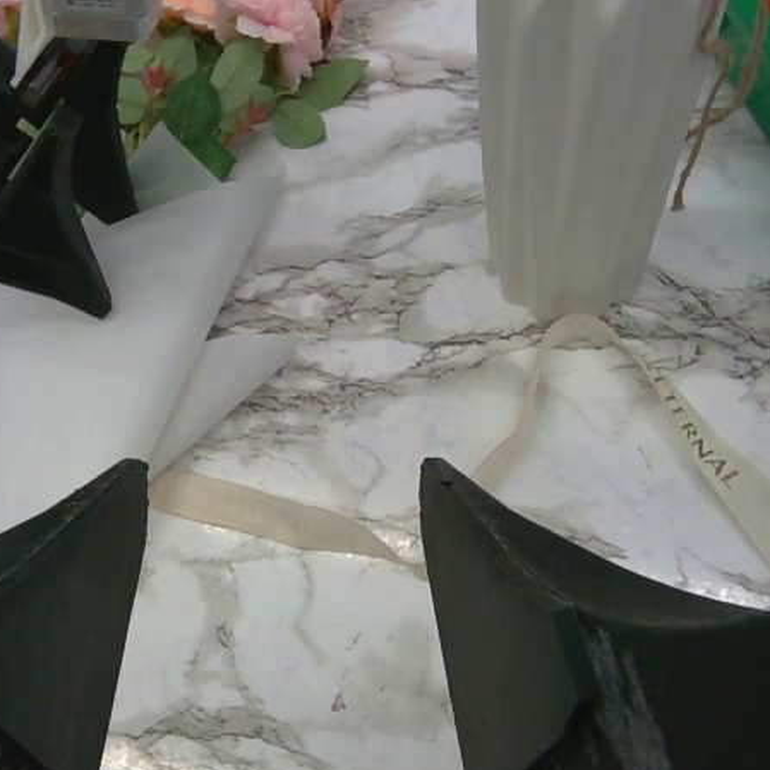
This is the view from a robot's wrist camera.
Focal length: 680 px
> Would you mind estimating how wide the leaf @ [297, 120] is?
3.7 centimeters
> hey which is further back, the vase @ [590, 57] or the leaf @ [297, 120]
the leaf
